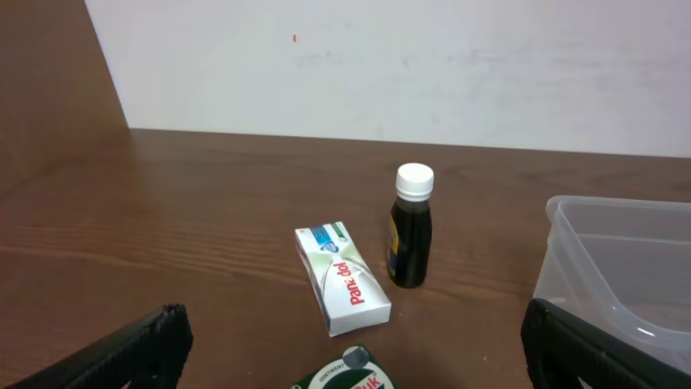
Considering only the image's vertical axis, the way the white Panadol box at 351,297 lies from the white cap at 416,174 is down.
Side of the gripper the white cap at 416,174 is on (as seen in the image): right
